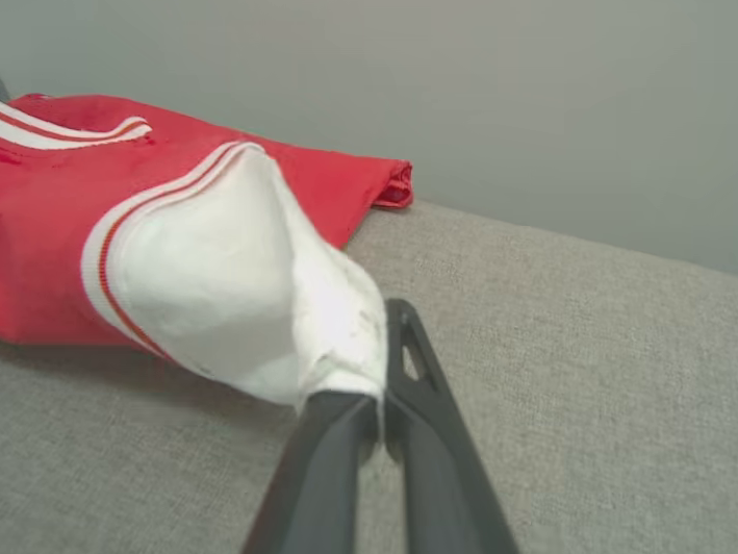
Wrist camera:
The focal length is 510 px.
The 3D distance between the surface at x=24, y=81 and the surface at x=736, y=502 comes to 868 mm.
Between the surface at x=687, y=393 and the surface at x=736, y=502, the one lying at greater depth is the surface at x=687, y=393.
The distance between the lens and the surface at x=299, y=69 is 530 mm.
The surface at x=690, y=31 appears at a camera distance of 389 mm.
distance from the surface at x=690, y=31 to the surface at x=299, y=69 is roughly 353 mm
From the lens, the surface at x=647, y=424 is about 222 mm away.
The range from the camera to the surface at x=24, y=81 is 687 mm.
